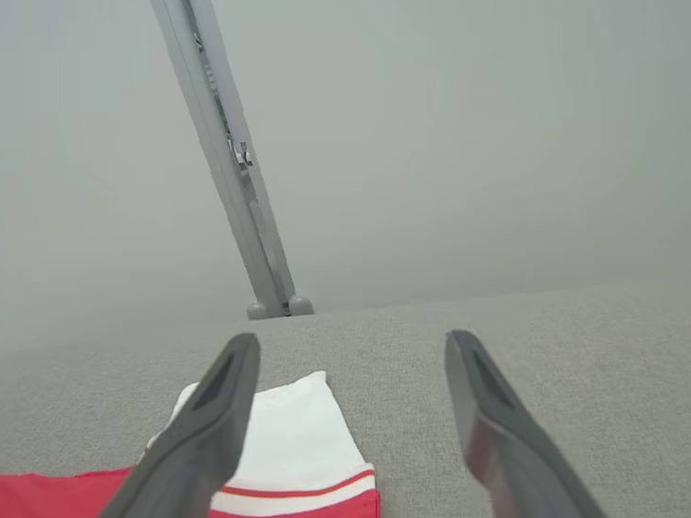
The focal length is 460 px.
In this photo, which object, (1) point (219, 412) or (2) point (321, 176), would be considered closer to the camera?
(1) point (219, 412)

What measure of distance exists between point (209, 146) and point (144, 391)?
1.277 ft

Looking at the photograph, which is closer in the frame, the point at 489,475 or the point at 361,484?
the point at 489,475

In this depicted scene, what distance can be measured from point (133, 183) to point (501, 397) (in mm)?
730

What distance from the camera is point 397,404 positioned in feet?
1.04

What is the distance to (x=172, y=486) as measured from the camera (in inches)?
2.71

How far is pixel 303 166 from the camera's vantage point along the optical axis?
661 mm

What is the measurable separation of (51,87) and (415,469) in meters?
0.70

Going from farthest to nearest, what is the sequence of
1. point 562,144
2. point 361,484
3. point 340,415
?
point 562,144
point 340,415
point 361,484

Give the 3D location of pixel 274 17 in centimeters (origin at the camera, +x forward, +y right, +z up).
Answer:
(57.6, -8.9, 30.1)

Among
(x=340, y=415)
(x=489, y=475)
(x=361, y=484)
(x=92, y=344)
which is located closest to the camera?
(x=489, y=475)

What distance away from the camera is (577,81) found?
0.55 m

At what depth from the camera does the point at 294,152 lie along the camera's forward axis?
0.65 metres

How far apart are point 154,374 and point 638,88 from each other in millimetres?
614

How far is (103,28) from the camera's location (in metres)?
0.61

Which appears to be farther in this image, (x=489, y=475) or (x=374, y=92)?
(x=374, y=92)

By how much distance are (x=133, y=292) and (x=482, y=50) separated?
665mm

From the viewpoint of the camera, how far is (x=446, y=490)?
0.826 ft

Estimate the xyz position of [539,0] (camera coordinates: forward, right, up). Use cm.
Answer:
(51.9, 21.8, 29.2)

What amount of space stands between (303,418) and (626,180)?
20.67 inches

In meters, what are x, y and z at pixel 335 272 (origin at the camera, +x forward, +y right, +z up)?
(0.734, -0.017, -0.022)

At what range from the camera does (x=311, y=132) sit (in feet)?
2.08

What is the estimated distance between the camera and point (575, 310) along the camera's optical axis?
1.281ft
